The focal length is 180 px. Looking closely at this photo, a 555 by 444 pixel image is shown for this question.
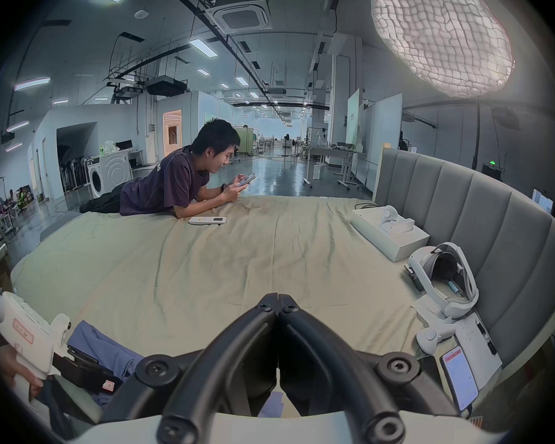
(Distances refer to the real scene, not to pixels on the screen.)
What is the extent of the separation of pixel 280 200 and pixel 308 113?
6771 millimetres

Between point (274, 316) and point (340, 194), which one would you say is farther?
point (340, 194)

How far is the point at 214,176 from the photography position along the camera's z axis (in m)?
4.00

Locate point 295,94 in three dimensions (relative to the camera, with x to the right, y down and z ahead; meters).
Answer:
(0.779, -5.334, 6.050)

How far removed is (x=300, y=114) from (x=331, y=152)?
14.468ft

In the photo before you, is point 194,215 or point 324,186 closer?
point 194,215

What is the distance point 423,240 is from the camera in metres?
0.51

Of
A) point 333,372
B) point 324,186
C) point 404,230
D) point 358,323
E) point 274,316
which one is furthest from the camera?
point 324,186

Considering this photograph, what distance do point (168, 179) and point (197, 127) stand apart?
23.093 feet

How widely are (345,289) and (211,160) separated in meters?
0.74

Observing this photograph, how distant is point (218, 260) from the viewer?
1.584 ft

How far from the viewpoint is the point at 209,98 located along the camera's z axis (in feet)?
19.23

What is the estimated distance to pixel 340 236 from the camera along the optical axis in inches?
24.59

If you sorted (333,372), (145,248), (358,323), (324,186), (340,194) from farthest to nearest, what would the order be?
(324,186) → (340,194) → (145,248) → (358,323) → (333,372)

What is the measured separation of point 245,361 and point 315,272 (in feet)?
1.40

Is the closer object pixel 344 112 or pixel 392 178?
pixel 392 178

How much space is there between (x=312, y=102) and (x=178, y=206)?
728.7 cm

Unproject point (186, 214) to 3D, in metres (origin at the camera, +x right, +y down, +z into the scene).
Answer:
(-0.426, -0.036, 0.754)

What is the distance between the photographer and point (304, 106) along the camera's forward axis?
6.00 meters

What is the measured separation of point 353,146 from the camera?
3.33m

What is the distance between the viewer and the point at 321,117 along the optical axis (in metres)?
6.07

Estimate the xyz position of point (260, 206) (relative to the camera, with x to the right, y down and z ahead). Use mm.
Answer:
(-85, -75, 862)

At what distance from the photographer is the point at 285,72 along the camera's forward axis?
5.44 m
